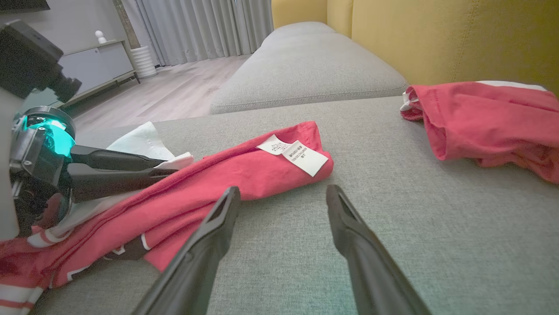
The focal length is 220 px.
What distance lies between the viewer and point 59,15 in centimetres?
196.6

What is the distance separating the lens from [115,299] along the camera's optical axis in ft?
0.462

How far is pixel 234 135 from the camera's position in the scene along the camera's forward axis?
29.2 centimetres

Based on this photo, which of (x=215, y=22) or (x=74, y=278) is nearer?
(x=74, y=278)

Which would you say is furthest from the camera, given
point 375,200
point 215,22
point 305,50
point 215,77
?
point 215,22

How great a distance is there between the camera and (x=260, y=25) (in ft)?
10.161

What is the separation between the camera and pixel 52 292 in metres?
0.149

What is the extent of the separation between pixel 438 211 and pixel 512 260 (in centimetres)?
5.0

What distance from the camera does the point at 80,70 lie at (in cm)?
187.7

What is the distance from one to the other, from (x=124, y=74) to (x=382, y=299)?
10.508 ft

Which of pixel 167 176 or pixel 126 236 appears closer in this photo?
pixel 126 236

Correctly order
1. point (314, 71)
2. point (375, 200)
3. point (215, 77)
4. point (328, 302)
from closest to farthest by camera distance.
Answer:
point (328, 302)
point (375, 200)
point (314, 71)
point (215, 77)

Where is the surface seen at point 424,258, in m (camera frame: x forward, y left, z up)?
(0.137, -0.093, -0.054)

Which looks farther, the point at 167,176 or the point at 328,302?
the point at 167,176

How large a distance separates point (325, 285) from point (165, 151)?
0.207 meters

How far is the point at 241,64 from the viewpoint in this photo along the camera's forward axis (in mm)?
2728

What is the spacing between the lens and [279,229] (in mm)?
164

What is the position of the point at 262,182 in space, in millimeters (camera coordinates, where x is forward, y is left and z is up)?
(173, 14, -6)

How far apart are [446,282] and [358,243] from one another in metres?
0.098

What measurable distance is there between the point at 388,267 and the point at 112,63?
3.096 m

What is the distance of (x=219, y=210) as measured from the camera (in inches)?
3.71

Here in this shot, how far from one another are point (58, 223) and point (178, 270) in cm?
15.3

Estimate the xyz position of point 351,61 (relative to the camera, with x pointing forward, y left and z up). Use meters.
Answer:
(0.638, -0.213, 0.340)
